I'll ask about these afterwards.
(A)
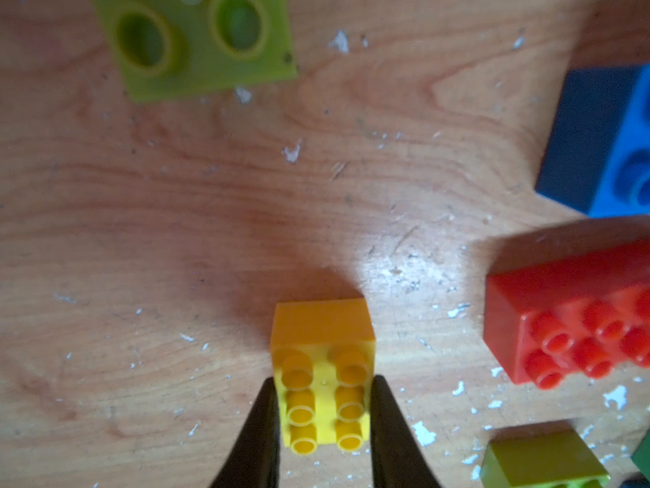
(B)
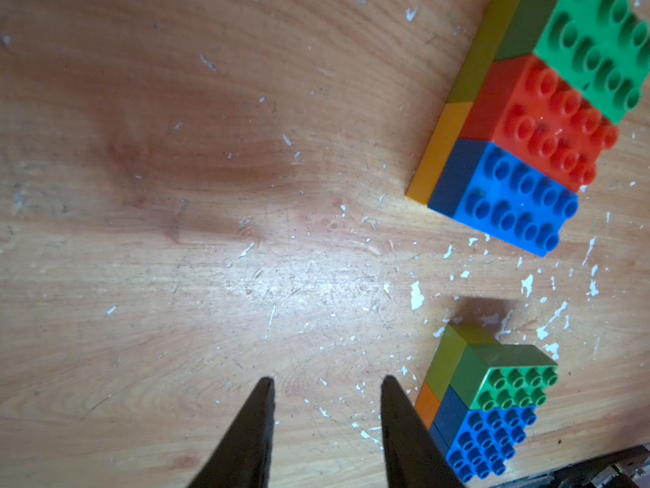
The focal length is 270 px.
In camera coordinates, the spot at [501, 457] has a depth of 20.4 centimeters.
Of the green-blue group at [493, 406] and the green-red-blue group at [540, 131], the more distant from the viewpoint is the green-blue group.
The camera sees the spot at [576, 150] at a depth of 12.1 centimeters.
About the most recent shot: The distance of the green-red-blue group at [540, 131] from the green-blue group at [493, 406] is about 15.0 centimeters.
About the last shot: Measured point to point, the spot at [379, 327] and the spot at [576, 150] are 13.2 centimeters apart.
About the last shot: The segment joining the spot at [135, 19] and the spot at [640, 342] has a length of 48.1 centimeters.
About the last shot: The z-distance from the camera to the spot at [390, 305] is 17.5 centimeters.
